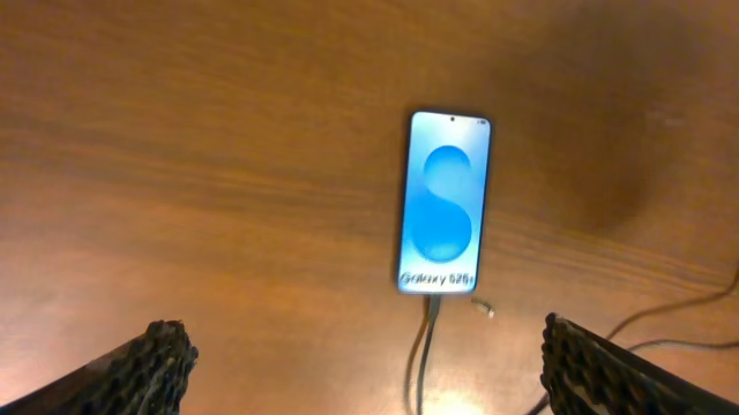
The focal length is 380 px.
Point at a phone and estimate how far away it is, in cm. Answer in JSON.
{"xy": [450, 143], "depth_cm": 31.9}
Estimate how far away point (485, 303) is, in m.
0.35
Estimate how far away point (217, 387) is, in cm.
30.6
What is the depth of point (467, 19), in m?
0.32
